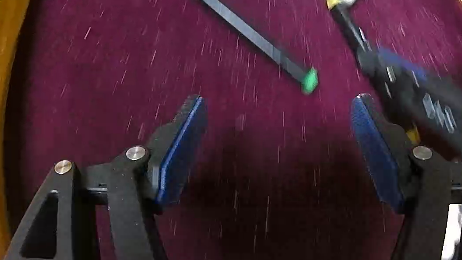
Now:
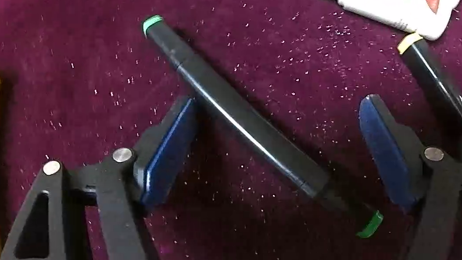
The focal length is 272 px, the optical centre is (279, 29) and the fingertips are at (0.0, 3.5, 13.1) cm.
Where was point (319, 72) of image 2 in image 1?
[281, 7]
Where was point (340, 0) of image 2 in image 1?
out of view
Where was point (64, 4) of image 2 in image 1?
out of view
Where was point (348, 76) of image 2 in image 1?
[297, 12]
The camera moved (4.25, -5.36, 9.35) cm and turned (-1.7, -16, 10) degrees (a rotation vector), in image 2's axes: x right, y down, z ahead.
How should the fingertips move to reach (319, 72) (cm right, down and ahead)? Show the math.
Same point in image 1: (281, 7)
Lens distortion: small
Without the rotation = (281, 7) rotated by (1.7, 16, -10) degrees = (354, -9)
Parallax in y = -9 - 72 = -81 px
Pixels from centre = -9 - 29 = -38 px
Depth = (focal length * move down - pixels from centre * move ahead) / parallax = (272 * (-5.36) - (-38) * 9.35) / (-81) = (-1457.92 - (-355.3)) / (-81) = -1102.62 / (-81) = 13.6 cm
Right of the camera = (x - centre x) * depth / focal length = (319 - 279) * 13.6 / 272 = 2.0 cm
Down from the camera = (y - centre y) * depth / focal length = (72 - 29) * 13.6 / 272 = 2.1 cm
From the fingertips = (right, down, depth) - fingertips = (2.0, 2.1, 13.6) - (0.0, 3.5, 13.1) = (2.0, -1.4, 0.5) cm
Between the fingers? maybe
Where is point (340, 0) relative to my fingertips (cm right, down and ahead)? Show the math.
Same point in image 1: out of view, so can't triangulate
Estimated depth: about 14.3 cm
Right of the camera = (x - centre x) * depth / focal length = (340 - 279) * 14.3 / 272 = 3.2 cm
Down from the camera = (y - centre y) * depth / focal length = (0 - 29) * 14.3 / 272 = -1.5 cm
From the fingertips = (right, down, depth) - fingertips = (3.2, -1.5, 14.3) - (0.0, 3.5, 13.1) = (3.2, -5.0, 1.2) cm
Between the fingers? no
